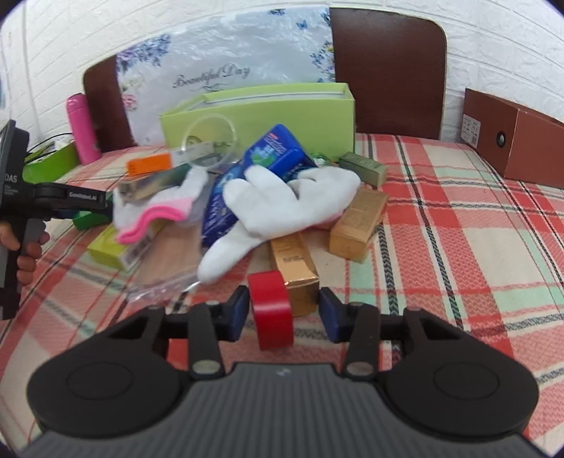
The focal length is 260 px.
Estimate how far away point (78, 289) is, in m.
0.192
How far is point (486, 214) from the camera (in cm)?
23.3
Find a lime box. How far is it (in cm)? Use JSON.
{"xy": [261, 113], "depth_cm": 31.3}
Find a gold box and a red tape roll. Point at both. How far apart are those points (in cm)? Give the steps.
Gold box: at (296, 278), depth ≈ 13.4 cm
Red tape roll: at (271, 310), depth ≈ 11.3 cm
Difference across the image ≈ 1.6 cm
Depth difference = 13.4 - 11.3 = 2.1 cm
Total distance = √(difference across the image² + depth difference²) = √(1.6² + 2.1²) = 2.6 cm
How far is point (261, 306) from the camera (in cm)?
11.3
